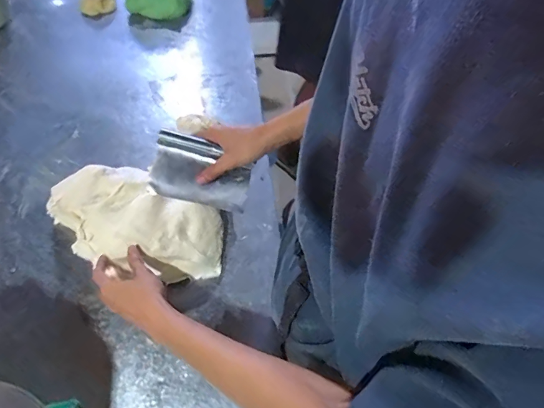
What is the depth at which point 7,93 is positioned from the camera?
0.844m

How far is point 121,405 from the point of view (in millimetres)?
495

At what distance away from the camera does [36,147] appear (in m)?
0.758

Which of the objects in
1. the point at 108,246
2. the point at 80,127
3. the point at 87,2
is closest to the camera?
the point at 108,246

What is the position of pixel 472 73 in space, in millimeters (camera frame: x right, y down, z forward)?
(82, -54, 173)

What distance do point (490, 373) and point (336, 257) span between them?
17.3 centimetres

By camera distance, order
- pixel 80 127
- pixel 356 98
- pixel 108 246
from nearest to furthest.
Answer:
pixel 356 98, pixel 108 246, pixel 80 127

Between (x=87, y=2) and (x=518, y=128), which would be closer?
(x=518, y=128)

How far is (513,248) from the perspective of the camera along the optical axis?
0.152 m

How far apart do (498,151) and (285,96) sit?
208.0 centimetres

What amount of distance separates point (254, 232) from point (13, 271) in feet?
1.379

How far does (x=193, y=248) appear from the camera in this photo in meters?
0.593

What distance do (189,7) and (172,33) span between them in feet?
0.393

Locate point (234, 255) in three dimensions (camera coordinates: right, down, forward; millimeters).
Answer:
(-68, 89, 655)

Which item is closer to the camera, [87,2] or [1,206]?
[1,206]

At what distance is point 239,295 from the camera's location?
0.600m

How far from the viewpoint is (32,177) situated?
69.1 cm

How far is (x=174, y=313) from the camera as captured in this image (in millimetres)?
445

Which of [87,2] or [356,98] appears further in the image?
[87,2]

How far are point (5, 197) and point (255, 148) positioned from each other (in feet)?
1.641

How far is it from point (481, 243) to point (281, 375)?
0.280 meters

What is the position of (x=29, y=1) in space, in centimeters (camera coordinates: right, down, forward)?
(-72.0, -60.1, 105.6)

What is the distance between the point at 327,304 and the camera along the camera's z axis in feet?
1.144
